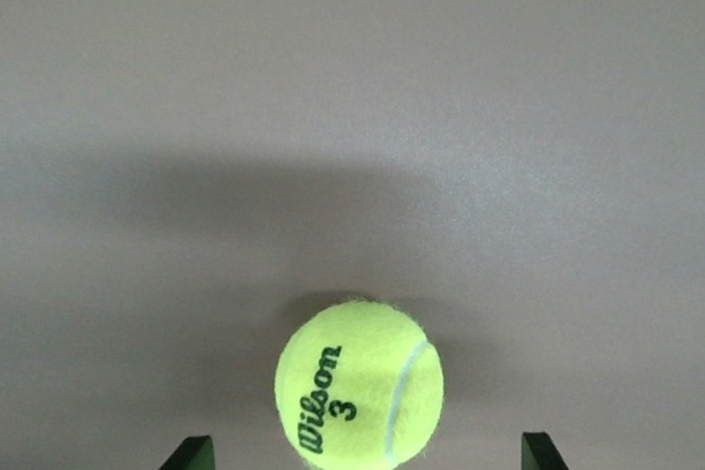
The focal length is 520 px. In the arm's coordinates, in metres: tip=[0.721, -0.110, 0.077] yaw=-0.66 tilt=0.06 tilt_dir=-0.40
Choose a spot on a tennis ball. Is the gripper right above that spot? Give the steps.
Tennis ball: pixel (359, 380)
Going straight down, the gripper lands at: (368, 413)
Offset right in the picture ≈ -0.003 m
Offset up in the picture ≈ 0.012 m
Picture right, in the arm's axes = (cos(yaw), sin(yaw)) = (cos(-0.66), sin(-0.66)) = (0.790, -0.613)
Picture up, in the arm's axes = (-sin(yaw), cos(yaw)) = (0.613, 0.790)
Move = offset right × picture right + offset up × picture up = -0.003 × (0.790, -0.613) + 0.012 × (0.613, 0.790) = (0.005, 0.011) m
Target = tip + move = (0.721, -0.110) + (0.005, 0.011) = (0.726, -0.099) m
Length of the move = √(0.005² + 0.011²) = 0.012 m
Lined up (within 0.02 m)? 0.012 < 0.02, so yes
